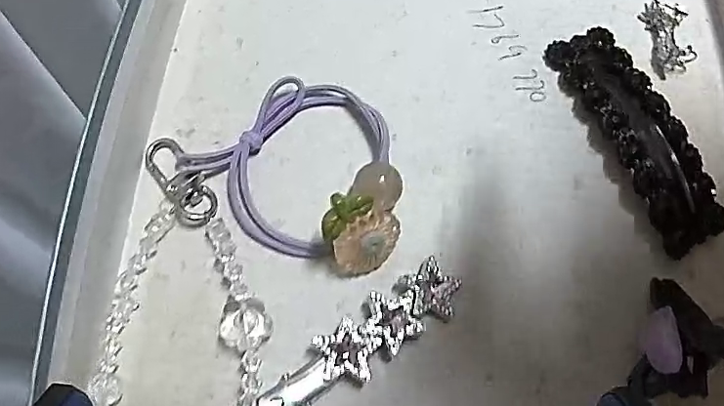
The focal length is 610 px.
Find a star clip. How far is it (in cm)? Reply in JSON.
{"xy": [350, 345], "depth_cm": 15.8}
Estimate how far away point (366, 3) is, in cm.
19.5
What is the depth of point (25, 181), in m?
0.377
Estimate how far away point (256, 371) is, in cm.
15.7
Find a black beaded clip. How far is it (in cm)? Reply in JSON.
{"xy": [655, 146], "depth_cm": 16.9}
